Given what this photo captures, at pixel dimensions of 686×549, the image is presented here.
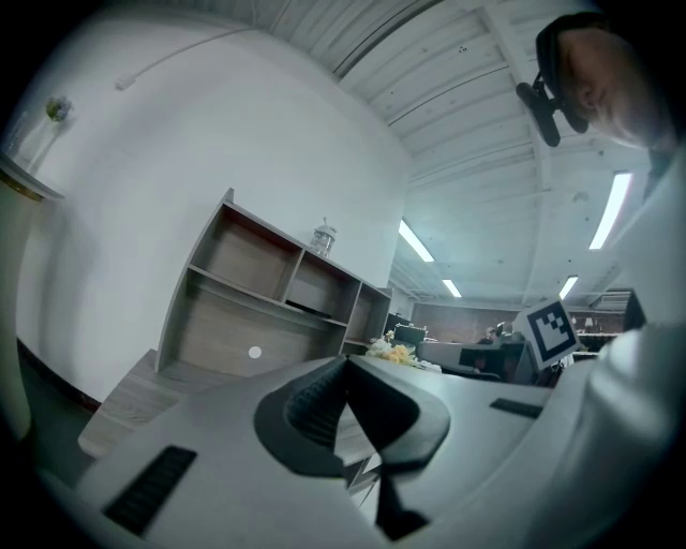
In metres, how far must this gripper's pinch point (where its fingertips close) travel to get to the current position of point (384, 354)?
0.555

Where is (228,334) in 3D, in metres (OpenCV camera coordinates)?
(-0.414, 0.211, 0.495)

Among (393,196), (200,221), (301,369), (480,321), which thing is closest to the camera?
(301,369)

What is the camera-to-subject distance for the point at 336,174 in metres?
0.813

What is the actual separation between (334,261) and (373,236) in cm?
34.1

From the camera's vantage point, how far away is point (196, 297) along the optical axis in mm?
435

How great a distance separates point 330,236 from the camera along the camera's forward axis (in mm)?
657

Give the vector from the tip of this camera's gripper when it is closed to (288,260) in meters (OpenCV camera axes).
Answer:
(-0.225, -0.117, 0.514)

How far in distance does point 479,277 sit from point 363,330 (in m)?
3.880

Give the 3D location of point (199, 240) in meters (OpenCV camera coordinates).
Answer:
(-0.396, -0.097, 0.355)

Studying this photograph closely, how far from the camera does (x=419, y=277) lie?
4229 mm

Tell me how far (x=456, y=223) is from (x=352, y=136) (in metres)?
2.066

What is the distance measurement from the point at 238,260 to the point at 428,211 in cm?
247.2

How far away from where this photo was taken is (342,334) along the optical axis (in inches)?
26.56

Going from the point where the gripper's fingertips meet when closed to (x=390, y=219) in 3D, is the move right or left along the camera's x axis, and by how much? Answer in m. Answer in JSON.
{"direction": "right", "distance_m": 0.337}

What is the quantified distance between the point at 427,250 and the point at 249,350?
2.549 metres

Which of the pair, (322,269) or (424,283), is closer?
(322,269)

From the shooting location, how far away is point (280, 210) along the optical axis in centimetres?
63.2

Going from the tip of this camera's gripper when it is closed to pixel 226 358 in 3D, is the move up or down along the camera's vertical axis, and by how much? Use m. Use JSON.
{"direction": "down", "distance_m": 0.253}

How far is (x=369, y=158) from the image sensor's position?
0.993m

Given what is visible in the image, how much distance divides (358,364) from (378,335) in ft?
2.621

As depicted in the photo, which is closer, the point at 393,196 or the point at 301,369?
the point at 301,369

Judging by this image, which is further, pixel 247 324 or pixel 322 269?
pixel 322 269

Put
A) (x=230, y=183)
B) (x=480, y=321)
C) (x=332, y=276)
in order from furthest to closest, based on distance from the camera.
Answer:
(x=480, y=321), (x=332, y=276), (x=230, y=183)

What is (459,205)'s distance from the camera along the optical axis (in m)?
1.801

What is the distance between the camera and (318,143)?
0.744 m

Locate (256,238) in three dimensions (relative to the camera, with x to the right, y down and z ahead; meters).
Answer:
(-0.332, -0.143, 0.569)
